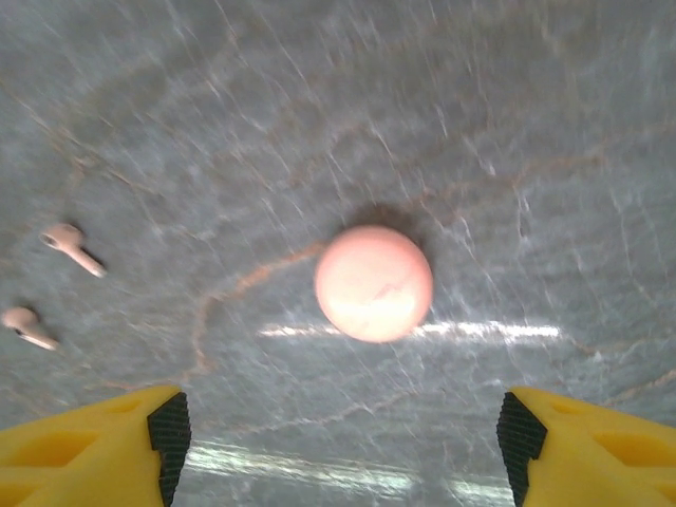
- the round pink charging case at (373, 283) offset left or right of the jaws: right by 1.2 centimetres
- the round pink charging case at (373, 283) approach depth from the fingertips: 7.4 centimetres
